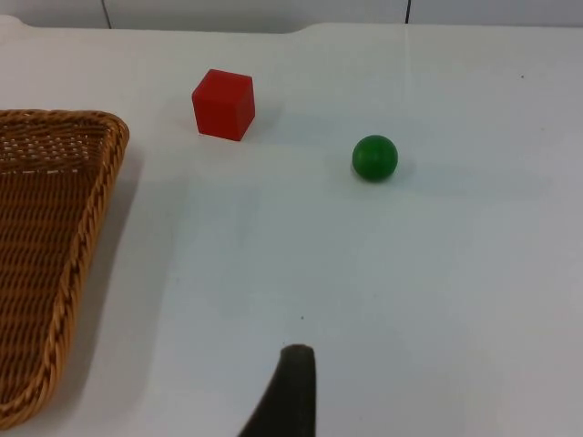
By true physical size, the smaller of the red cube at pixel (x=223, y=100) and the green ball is the green ball.
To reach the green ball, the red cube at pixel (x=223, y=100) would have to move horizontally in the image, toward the right.
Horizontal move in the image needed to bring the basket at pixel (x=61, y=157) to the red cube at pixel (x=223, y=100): right.
